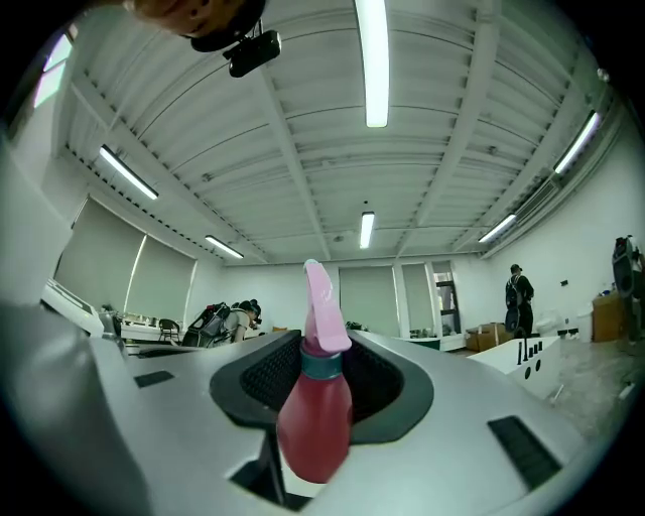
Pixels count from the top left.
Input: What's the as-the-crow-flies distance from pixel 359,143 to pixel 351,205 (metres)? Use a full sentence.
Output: From pixel 359,143 to pixel 351,205 it is 1.08 m.
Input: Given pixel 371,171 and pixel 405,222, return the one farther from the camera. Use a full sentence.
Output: As for pixel 371,171 and pixel 405,222, the farther away is pixel 405,222.
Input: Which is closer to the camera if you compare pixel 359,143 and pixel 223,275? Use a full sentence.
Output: Out of pixel 359,143 and pixel 223,275, closest to the camera is pixel 359,143.
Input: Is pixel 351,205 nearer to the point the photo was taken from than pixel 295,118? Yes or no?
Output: No.
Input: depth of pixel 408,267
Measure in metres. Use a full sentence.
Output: The camera's distance to pixel 408,267 comes out to 4.05 m.
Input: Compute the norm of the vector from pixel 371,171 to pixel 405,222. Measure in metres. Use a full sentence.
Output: The actual distance between pixel 371,171 and pixel 405,222 is close to 1.50 m.
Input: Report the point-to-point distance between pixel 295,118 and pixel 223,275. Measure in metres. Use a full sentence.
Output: Pixel 223,275 lies at a distance from pixel 295,118 of about 5.07 m.
